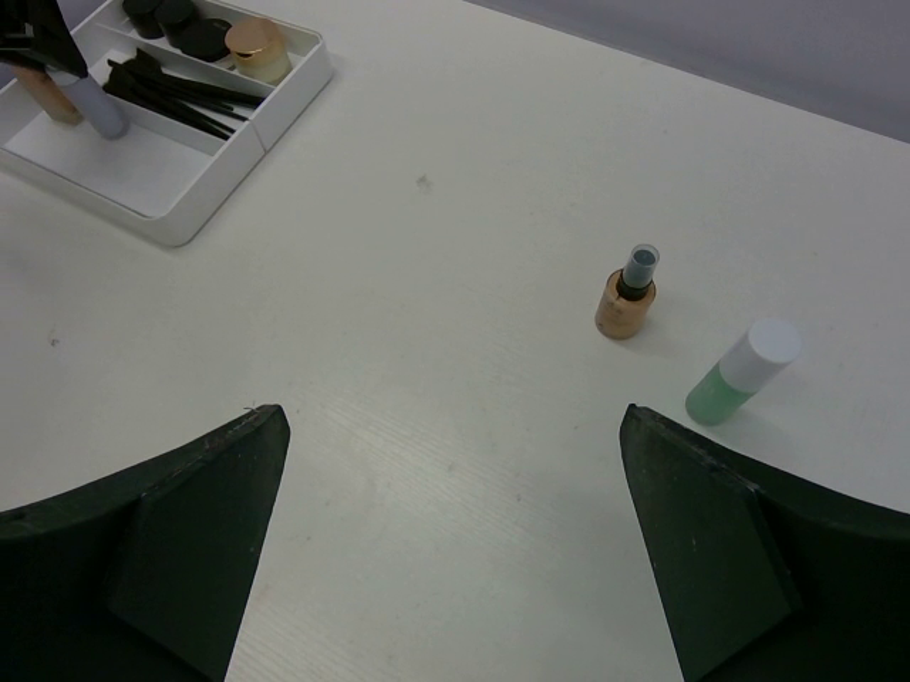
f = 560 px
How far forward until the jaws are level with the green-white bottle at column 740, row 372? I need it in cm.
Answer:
12.7 cm
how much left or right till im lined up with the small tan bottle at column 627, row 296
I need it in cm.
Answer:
12.7 cm to the right
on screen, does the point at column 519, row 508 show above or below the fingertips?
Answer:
below
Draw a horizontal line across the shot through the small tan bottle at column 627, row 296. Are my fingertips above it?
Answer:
no
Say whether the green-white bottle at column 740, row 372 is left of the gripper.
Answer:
no
